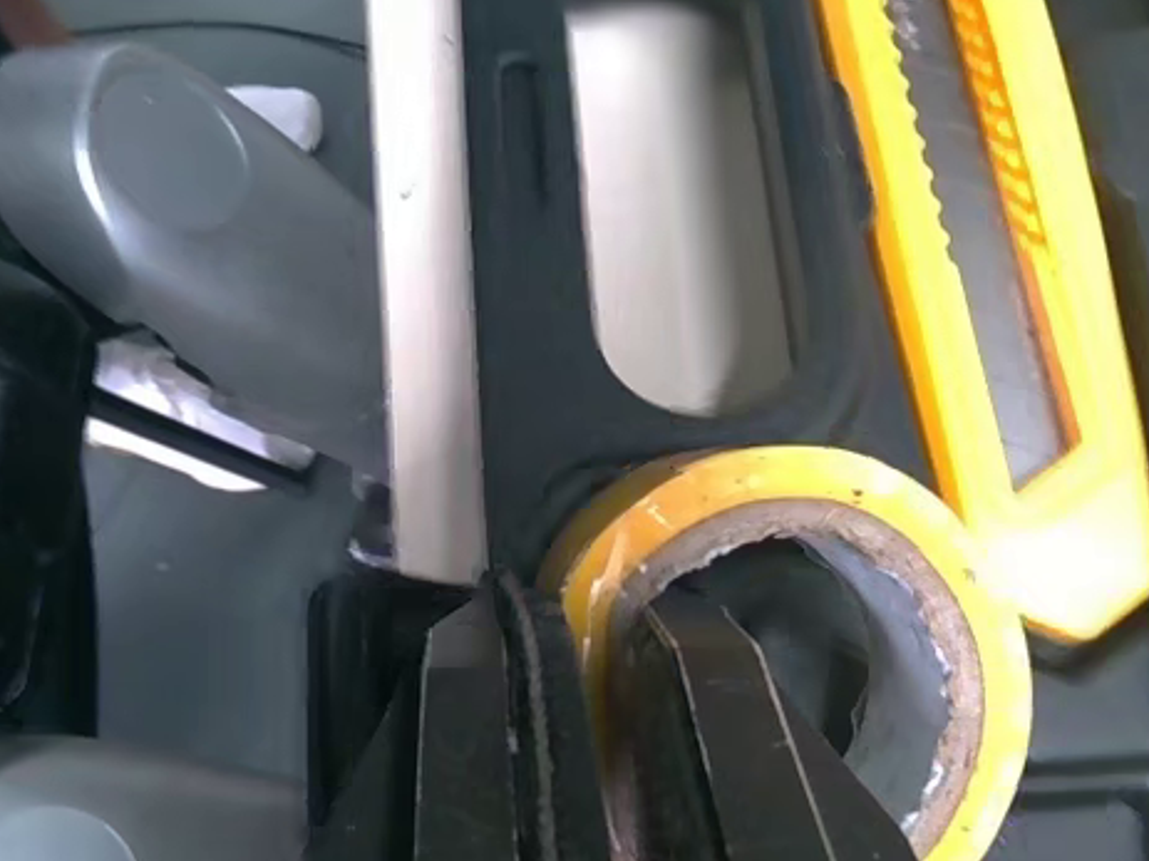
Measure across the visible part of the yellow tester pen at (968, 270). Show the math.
Real size ≈ 2.7 cm
Edge pixels: (887, 290), (1100, 240)
Apparent size = √((1100 − 887)² + (290 − 240)²) = 219 px
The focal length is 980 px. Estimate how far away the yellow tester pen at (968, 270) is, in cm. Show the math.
Distance = focal length × real size ÷ apparent size = 980 × 2.7 ÷ 219 = 12.1 cm
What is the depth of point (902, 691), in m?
0.100
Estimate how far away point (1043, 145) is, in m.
0.126
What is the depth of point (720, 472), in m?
0.092
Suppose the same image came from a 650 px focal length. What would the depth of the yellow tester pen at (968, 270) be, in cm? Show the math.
Distance = focal length × real size ÷ apparent size = 650 × 2.7 ÷ 219 = 8.0 cm
